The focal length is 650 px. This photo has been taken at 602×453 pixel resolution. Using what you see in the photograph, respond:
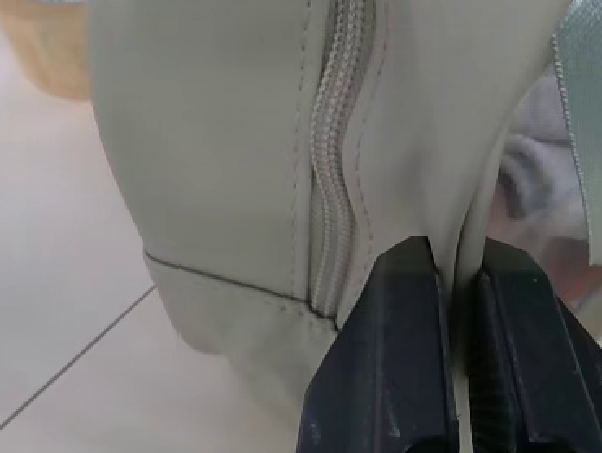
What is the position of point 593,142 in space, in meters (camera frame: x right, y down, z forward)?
(0.044, -0.013, 0.092)

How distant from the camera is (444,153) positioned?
0.088 meters

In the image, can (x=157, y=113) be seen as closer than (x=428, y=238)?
No

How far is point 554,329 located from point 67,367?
19.4cm

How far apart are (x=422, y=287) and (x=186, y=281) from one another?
0.085 m

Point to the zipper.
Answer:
(342, 96)

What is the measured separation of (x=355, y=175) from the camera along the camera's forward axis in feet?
0.350

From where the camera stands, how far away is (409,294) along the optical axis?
74 mm

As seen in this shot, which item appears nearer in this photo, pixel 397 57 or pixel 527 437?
pixel 527 437

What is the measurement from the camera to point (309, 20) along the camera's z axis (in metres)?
0.100

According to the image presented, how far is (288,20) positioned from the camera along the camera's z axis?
10.2 cm

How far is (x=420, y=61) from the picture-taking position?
3.55 inches

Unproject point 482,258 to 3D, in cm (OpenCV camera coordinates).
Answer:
(2.4, 0.4, 8.2)

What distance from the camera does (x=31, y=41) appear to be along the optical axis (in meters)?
0.305

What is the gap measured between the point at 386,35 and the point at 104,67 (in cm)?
5.8

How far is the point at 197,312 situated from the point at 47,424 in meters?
0.090

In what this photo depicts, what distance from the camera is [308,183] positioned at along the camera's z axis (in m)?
0.114

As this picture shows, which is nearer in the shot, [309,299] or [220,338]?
[309,299]
